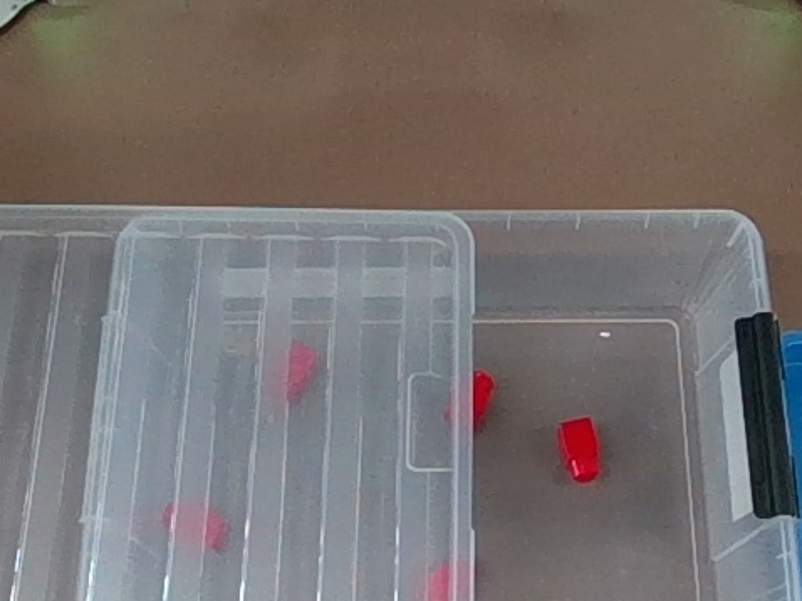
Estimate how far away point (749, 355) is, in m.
0.96
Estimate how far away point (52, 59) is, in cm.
129.3
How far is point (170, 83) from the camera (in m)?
1.28
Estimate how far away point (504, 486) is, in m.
1.10
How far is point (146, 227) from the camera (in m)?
0.99
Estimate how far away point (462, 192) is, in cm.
122.4
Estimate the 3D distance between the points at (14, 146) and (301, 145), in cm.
33.4
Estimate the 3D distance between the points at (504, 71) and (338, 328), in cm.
47.4
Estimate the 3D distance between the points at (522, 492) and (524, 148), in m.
0.40
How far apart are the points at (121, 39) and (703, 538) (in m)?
0.88
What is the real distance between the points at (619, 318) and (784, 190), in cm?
24.9
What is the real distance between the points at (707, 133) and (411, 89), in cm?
34.5
